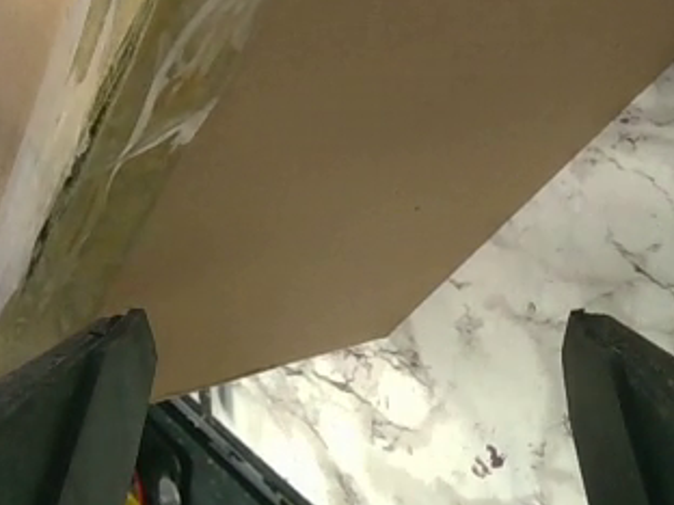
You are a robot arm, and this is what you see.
1. In terms of distance from the camera, does the box at 405,20 exceed the spot at pixel 420,115? Format: JSON
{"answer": false}
2. Which one is farther, camera-wise: the spot at pixel 111,424 or the spot at pixel 255,460? Format: JSON
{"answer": "spot at pixel 255,460"}
3. Order the spot at pixel 98,298 and the spot at pixel 325,266 by distance to the camera: which is closest? Format: JSON
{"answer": "spot at pixel 98,298"}
4. So how far away from us is the spot at pixel 642,281 in this picture? Give it in centimeters. Format: JSON
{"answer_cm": 27.7}
